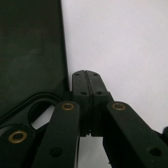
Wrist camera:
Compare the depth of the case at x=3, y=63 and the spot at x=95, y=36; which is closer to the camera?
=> case at x=3, y=63
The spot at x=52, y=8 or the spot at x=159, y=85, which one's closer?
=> spot at x=52, y=8
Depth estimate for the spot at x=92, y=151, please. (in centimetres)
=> 10.4
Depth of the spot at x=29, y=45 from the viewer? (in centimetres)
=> 9.6
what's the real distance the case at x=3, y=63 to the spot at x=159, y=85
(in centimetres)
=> 12.1
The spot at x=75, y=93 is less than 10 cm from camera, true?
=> yes
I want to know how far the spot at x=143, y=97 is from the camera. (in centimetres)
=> 12.5
